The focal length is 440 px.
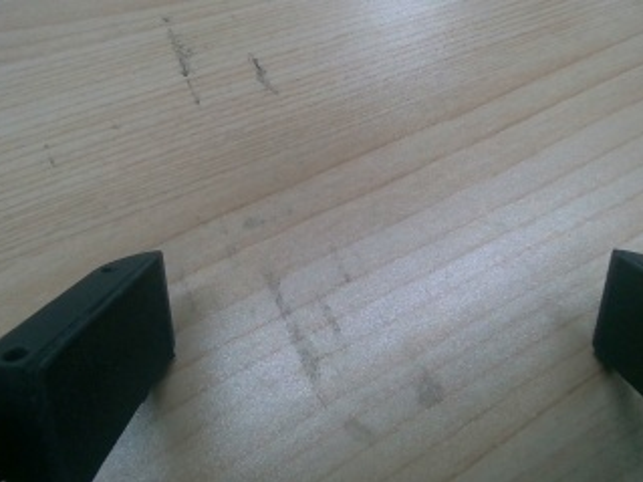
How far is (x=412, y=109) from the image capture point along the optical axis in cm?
12.6

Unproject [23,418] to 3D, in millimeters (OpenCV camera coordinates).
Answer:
(-37, 22, 55)

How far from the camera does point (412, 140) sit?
0.397 feet

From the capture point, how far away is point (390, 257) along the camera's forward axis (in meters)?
0.105

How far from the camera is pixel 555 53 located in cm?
13.4

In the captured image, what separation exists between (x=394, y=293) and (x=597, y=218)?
0.056m

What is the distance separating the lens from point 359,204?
0.112 meters

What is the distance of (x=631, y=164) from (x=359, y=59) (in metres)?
0.083

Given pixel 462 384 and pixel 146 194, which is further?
pixel 146 194

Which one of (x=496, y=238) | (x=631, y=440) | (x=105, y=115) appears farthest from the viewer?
(x=105, y=115)

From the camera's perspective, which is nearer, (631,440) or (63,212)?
(631,440)

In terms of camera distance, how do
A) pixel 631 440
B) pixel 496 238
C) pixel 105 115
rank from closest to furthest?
pixel 631 440
pixel 496 238
pixel 105 115

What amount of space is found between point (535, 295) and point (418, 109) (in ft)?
0.200

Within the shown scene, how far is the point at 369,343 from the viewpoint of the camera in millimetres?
96

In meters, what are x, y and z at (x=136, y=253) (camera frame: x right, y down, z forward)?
(-0.045, 0.003, 0.109)

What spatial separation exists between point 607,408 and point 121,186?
0.414 ft

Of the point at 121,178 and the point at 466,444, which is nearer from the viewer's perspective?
the point at 466,444

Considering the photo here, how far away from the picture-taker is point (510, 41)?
0.137 meters

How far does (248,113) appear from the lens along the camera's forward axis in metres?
0.127

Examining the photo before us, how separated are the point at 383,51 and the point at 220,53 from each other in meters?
0.051

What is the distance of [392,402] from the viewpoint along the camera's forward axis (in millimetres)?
91

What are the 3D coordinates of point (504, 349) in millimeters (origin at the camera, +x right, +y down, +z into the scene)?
(40, 24, 94)
